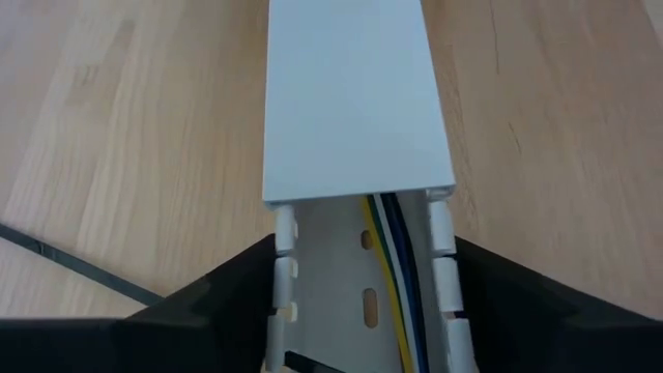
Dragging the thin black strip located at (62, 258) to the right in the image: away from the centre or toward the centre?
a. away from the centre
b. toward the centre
b. toward the centre
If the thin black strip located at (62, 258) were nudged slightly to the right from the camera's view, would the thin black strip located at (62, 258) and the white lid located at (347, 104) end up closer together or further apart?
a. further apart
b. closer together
b. closer together
